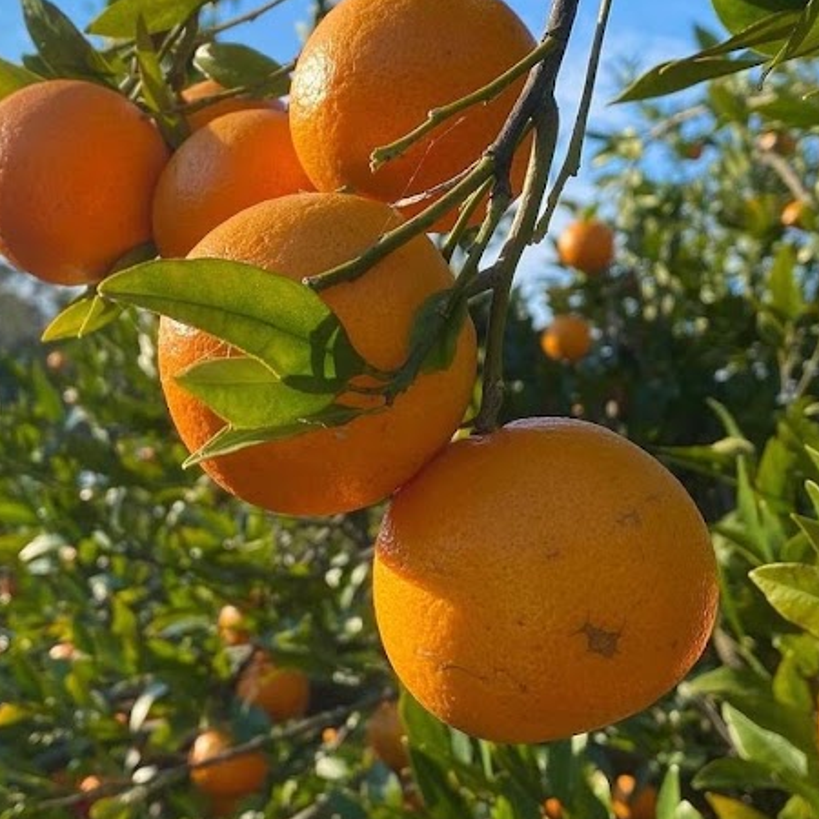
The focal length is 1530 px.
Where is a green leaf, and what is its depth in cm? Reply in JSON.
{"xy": [242, 312], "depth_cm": 30.5}
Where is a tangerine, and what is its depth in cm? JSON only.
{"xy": [541, 583], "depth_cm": 34.6}
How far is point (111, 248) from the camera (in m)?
0.470
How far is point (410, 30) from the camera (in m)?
0.382
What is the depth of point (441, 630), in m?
0.356
